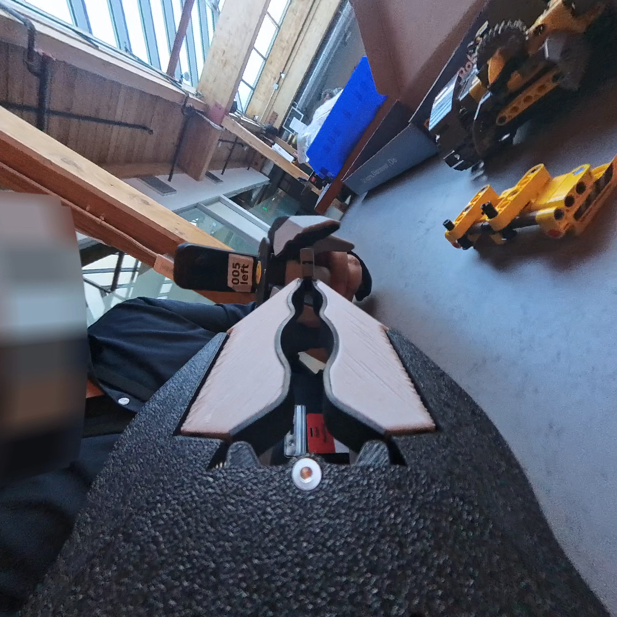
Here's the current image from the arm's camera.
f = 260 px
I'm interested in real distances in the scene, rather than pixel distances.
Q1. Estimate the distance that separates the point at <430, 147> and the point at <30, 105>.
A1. approximately 149.3 inches

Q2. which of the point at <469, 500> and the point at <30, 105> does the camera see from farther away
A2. the point at <30, 105>

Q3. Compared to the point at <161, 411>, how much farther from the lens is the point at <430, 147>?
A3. approximately 10.9 inches

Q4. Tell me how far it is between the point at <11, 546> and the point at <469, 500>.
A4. approximately 14.2 inches

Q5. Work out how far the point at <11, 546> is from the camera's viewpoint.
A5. approximately 8.4 inches

